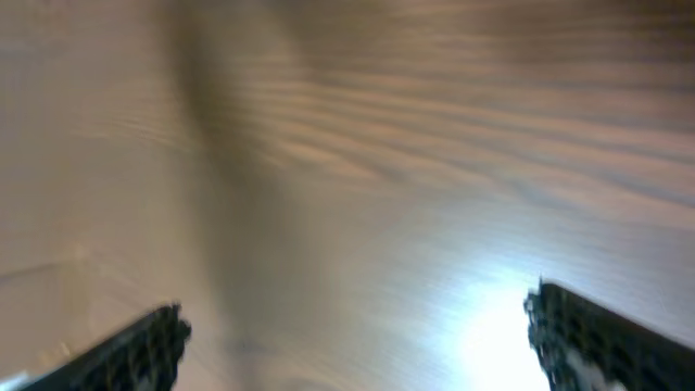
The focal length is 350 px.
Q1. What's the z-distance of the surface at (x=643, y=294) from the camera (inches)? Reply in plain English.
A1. From the viewpoint of this photo, the surface at (x=643, y=294) is 6.5 in away.

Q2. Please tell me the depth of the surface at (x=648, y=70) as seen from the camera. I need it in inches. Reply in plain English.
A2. From where the picture was taken, the surface at (x=648, y=70) is about 6.1 in away.

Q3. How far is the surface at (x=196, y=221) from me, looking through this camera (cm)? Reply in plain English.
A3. The distance from the camera to the surface at (x=196, y=221) is 38.4 cm.

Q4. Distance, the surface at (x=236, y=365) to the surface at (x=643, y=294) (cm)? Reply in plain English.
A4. A string stretched from the surface at (x=236, y=365) to the surface at (x=643, y=294) would measure 35.9 cm.

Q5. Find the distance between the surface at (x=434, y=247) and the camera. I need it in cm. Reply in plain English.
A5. The range from the camera to the surface at (x=434, y=247) is 22.5 cm.

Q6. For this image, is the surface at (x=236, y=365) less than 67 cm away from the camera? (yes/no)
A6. yes

